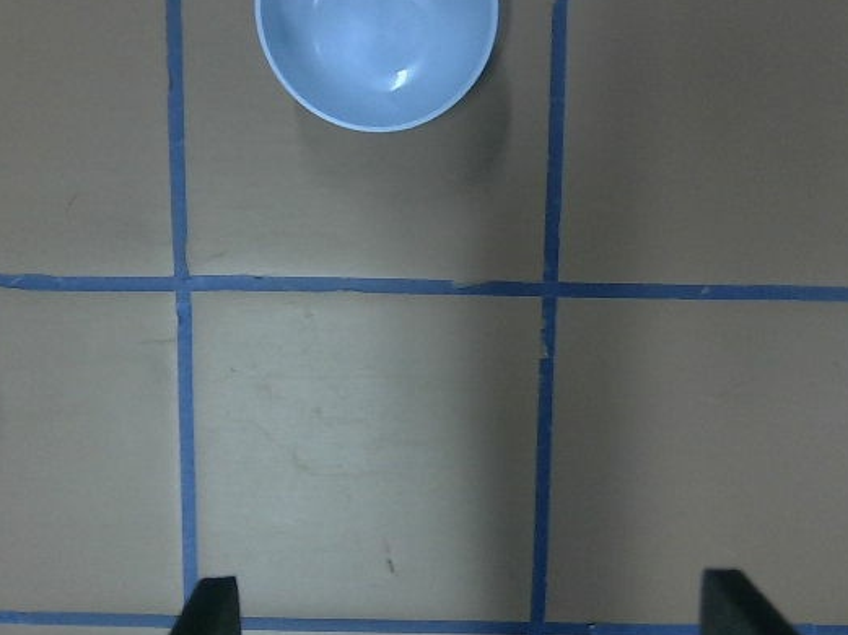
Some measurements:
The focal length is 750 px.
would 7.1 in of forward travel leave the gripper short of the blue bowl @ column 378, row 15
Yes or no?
Yes.

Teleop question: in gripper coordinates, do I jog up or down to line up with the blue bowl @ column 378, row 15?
Up.

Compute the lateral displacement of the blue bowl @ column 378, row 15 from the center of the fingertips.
Left 3.2 cm.

